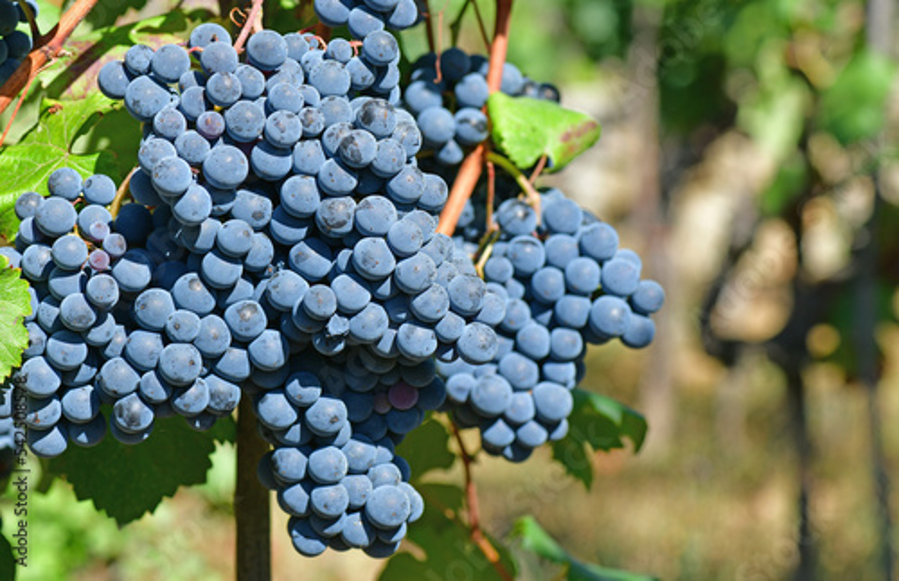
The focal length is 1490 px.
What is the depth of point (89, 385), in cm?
48.4
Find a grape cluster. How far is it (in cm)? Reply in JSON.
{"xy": [308, 258], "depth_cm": 46.8}
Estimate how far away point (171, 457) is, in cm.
60.2
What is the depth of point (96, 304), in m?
0.466
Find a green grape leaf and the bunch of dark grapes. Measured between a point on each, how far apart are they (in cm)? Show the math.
Green grape leaf: at (141, 466), depth ≈ 59.8 cm
Bunch of dark grapes: at (545, 319), depth ≈ 57.6 cm
Offset in the image plane ≈ 17.2 cm
Depth offset = 59.8 - 57.6 = 2.2 cm
Total distance = √(offset in the image plane² + depth offset²) = √(17.2² + 2.2²) = 17.3 cm
